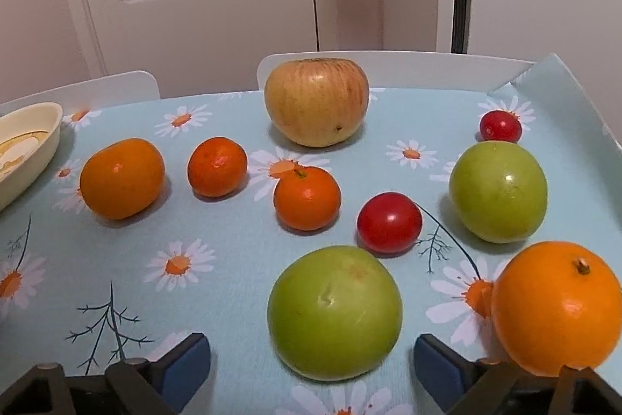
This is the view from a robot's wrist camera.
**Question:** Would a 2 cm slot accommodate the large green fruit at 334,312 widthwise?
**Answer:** no

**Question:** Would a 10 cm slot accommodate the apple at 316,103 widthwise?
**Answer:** yes

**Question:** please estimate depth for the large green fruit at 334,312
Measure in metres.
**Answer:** It's about 0.138 m away.

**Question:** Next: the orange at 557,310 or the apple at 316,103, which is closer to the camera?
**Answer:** The orange sits closer.

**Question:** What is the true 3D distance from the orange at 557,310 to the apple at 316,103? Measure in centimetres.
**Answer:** ~18.9 cm

